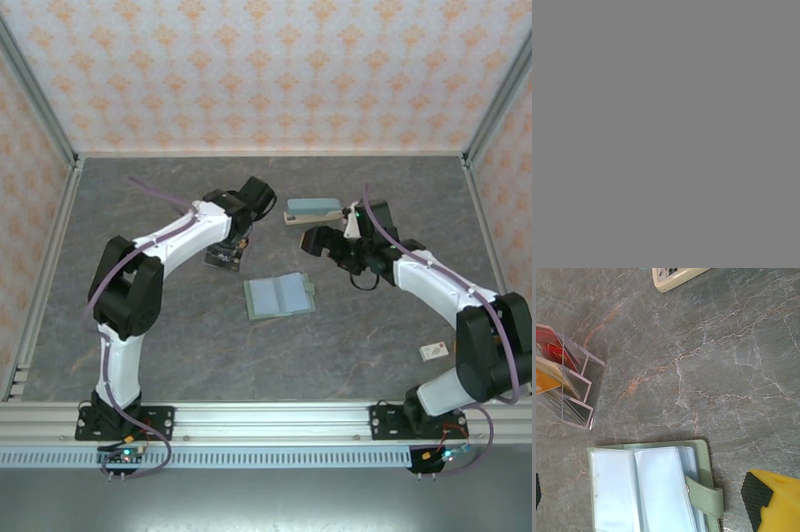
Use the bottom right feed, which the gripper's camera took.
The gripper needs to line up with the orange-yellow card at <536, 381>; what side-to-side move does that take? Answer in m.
left by 0.123 meters
